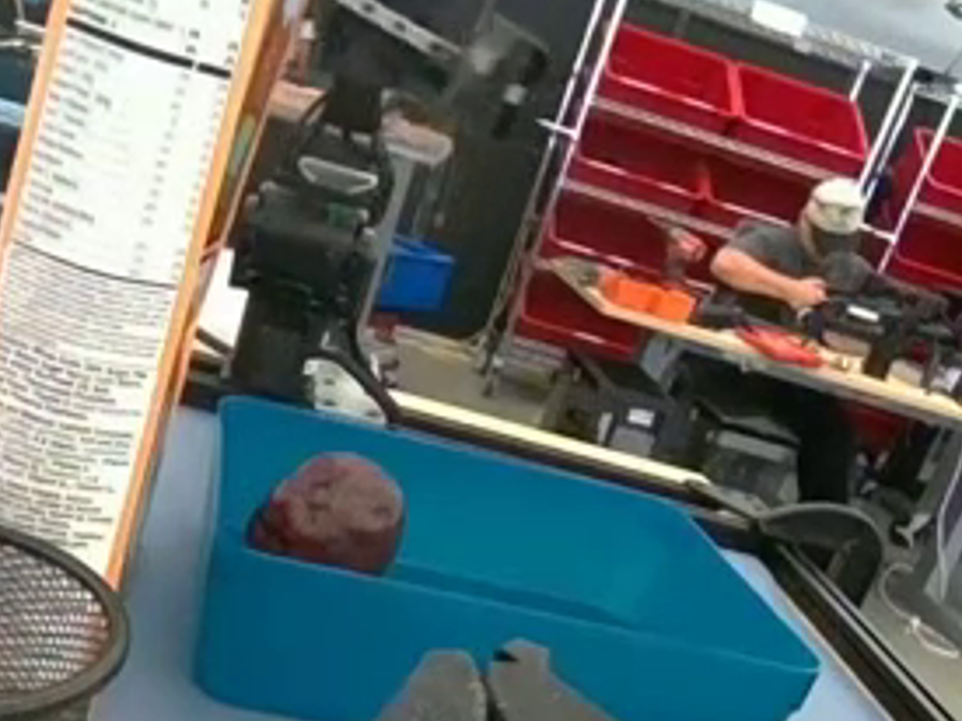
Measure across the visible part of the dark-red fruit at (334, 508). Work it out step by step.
True size ~ 6.4 cm
Edges: (270, 494), (403, 524)
Size in the image = sqrt((403 - 270)**2 + (524 - 494)**2) = 136 px
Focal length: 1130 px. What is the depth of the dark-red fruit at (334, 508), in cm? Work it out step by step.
Depth = focal length * true size / size in the image = 1130 * 6.4 / 136 = 53.2 cm
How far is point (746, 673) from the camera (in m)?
0.440
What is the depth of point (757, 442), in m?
3.017
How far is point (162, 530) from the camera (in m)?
0.571
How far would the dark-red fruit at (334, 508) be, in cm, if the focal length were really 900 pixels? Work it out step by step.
Depth = focal length * true size / size in the image = 900 * 6.4 / 136 = 42.4 cm
